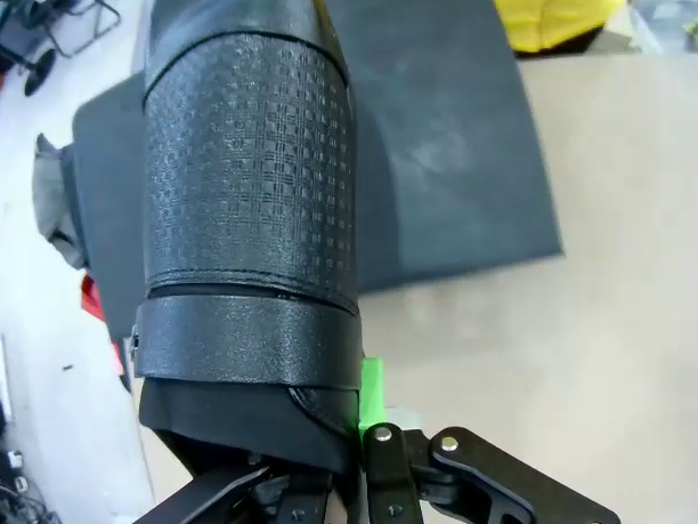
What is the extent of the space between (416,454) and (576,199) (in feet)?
1.112

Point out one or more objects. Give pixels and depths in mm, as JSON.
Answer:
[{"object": "textured shoe", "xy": [248, 196], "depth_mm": 96}, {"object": "stand", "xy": [443, 163], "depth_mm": 305}]

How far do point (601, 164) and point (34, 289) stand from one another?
2.400m

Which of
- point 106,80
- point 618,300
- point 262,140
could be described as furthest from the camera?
point 106,80

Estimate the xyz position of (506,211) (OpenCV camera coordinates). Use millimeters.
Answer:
(120, -39, 299)

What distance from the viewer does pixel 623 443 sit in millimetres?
305

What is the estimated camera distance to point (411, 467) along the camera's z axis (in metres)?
0.094

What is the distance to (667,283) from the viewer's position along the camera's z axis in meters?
0.316

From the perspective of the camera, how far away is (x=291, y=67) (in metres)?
0.103

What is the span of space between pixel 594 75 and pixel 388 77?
247 millimetres

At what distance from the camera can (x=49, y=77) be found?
6.674 feet

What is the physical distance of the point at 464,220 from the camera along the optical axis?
1.003 ft

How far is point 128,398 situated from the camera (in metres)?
1.500

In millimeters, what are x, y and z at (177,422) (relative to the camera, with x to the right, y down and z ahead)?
(-40, 37, 86)

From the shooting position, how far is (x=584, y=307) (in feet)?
1.103

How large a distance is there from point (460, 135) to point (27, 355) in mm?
2378

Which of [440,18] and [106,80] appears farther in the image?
[106,80]

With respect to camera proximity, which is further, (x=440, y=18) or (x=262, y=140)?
(x=440, y=18)
